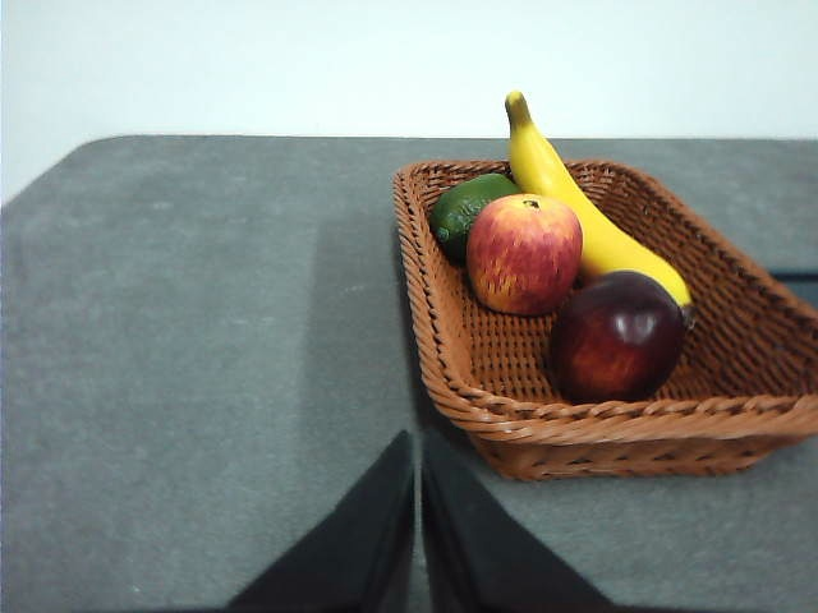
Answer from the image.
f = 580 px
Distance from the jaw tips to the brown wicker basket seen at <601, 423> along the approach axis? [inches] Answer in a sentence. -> Along where the gripper points, the separation between its tips and the brown wicker basket seen at <601, 423> is 3.2 inches.
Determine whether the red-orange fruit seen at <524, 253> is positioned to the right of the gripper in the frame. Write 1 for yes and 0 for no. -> 1
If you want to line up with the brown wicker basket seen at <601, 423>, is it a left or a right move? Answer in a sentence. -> To center on the brown wicker basket seen at <601, 423>, the arm must translate right.
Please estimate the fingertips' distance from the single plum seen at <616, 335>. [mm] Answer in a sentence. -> Measured at the fingertips, my distance to the single plum seen at <616, 335> is 169 millimetres.
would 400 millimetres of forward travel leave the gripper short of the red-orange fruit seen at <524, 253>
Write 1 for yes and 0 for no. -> 0
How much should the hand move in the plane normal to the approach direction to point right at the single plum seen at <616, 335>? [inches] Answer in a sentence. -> The alignment correction needed for the single plum seen at <616, 335> in the tool frame is 3.5 inches right and 1.3 inches down.
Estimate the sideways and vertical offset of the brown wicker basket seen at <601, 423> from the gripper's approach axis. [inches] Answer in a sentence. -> Aligning the claw with the brown wicker basket seen at <601, 423> in the gripper frame takes 2.6 inches right and 1.7 inches down.
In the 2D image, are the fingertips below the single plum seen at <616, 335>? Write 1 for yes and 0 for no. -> 1.
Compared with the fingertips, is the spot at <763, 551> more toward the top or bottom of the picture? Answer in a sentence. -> The spot at <763, 551> is closer to the bottom edge than the fingertips.
